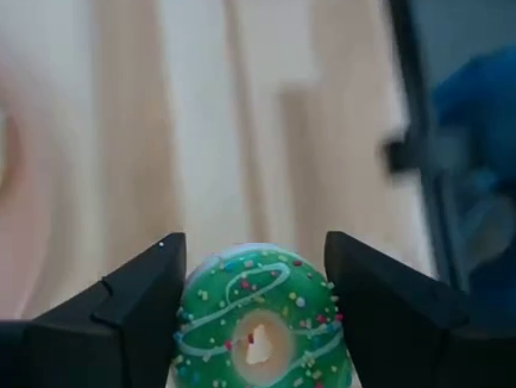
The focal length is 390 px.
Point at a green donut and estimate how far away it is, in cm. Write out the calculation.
Location: (257, 294)
Endpoints: (178, 319), (341, 319)
Apparent span = 341 - 178 = 163 px
Real span ≈ 3.8 cm
Depth = focal length · real span / apparent span = 390 · 3.8 / 163 = 9.1 cm
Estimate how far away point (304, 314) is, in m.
0.09
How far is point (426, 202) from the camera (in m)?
0.22
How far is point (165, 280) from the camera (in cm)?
8.1
